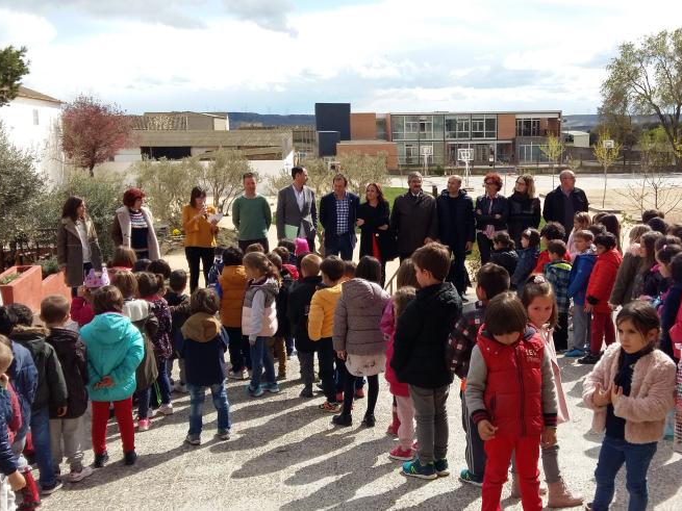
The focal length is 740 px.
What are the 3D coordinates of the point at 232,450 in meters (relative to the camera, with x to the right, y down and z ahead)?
(-0.79, 1.42, 5.46)

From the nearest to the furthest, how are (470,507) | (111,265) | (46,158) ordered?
(470,507) < (111,265) < (46,158)

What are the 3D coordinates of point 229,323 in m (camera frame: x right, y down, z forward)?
(-1.00, 0.61, 6.72)

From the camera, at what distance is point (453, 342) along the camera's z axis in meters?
4.33

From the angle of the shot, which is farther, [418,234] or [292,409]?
[418,234]

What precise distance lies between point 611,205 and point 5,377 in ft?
105

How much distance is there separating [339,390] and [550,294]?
2.55 meters

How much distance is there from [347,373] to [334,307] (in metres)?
0.56

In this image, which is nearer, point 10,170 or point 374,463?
point 374,463

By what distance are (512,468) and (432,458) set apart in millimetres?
515

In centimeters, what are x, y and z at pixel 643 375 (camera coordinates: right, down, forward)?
(154, 61, 368)

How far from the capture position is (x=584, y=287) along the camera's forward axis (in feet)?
23.3

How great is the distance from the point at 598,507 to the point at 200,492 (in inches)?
96.3

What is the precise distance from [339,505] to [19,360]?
80.2 inches

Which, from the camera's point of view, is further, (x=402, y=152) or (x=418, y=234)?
(x=402, y=152)

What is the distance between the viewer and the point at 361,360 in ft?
17.8

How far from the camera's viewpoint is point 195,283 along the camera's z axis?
10.2 m

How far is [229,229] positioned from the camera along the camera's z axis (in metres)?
24.0

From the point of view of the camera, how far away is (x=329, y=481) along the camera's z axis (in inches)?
191

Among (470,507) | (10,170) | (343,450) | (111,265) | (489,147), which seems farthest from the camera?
(489,147)

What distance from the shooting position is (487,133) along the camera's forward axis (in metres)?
78.1

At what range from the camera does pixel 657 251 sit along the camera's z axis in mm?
5829

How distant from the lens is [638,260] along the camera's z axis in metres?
6.38
